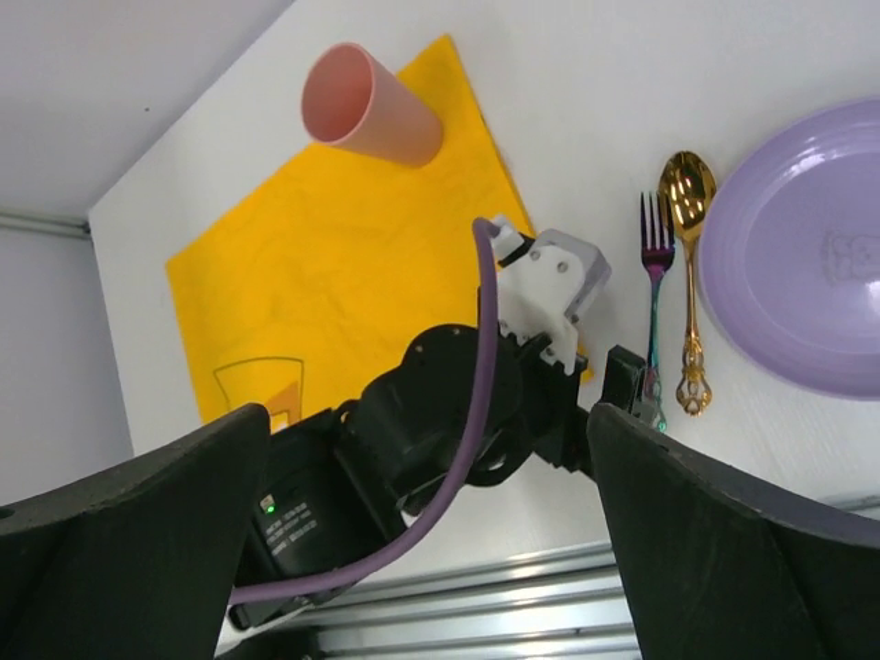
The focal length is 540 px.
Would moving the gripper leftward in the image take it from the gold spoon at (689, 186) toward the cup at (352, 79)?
yes
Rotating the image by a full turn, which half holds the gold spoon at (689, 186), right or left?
right
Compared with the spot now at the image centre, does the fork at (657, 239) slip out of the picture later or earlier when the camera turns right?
later
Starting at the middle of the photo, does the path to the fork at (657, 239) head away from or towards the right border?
towards
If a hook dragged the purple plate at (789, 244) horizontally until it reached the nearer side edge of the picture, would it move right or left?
right
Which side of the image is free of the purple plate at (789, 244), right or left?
left
